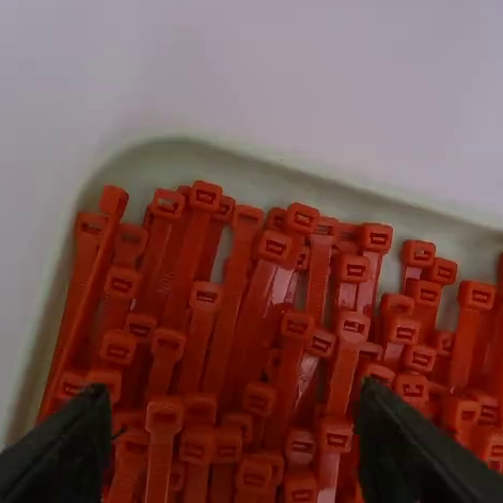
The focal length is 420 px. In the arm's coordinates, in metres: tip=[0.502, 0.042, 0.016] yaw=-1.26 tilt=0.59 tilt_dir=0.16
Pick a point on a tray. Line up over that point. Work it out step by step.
Tray: pixel (191, 158)
Where the gripper would land: (225, 380)
Error right in the image ≈ -0.011 m
Error up in the image ≈ 0.067 m
Image right, in the arm's axes = (cos(yaw), sin(yaw)) = (cos(-1.26), sin(-1.26)) = (0.306, -0.952)
Image up, in the arm's axes = (-sin(yaw), cos(yaw)) = (0.952, 0.306)
Move = error right × image right + error up × image up = -0.011 × (0.306, -0.952) + 0.067 × (0.952, 0.306) = (0.060, 0.031) m
New position = tip + move = (0.502, 0.042) + (0.060, 0.031) = (0.562, 0.073) m
Length of the move = √(0.060² + 0.031²) = 0.068 m
Lined up to begin with (within 0.02 m)? 0.068 ≥ 0.02, so no
